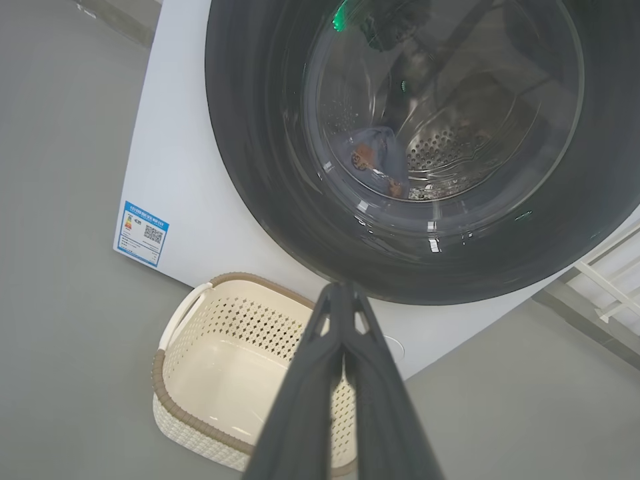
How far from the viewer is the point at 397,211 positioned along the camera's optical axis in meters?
0.435

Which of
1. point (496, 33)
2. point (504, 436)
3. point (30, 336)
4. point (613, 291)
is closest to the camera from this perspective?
point (496, 33)

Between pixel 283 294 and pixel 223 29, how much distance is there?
0.341 m

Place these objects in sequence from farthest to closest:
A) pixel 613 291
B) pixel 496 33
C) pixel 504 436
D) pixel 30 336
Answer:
pixel 613 291, pixel 504 436, pixel 30 336, pixel 496 33

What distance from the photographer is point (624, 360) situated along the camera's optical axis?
1.130 m

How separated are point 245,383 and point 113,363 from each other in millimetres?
179

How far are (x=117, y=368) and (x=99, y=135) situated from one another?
0.511 m

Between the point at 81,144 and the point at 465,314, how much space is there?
2.568 ft

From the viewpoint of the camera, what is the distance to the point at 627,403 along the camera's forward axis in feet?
3.279

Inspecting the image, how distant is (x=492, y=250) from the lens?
0.375 m

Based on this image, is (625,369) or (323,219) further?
(625,369)

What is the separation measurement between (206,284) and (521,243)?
1.278 feet

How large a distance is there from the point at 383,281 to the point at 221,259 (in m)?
0.250

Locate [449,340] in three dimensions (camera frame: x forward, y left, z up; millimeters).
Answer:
(527, -217, -168)

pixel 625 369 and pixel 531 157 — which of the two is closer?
pixel 531 157

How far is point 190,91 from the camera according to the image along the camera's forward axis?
14.54 inches

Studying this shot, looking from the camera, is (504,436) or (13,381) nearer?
(13,381)

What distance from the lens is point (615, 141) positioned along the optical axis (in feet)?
0.896

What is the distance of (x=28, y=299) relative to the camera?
1.460ft

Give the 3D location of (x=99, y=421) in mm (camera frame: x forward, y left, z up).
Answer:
(393, 255, -211)

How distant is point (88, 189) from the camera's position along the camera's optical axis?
60.6cm

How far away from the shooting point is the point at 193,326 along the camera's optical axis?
0.449m

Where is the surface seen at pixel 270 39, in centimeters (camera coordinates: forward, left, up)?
(31.2, 4.8, 19.5)
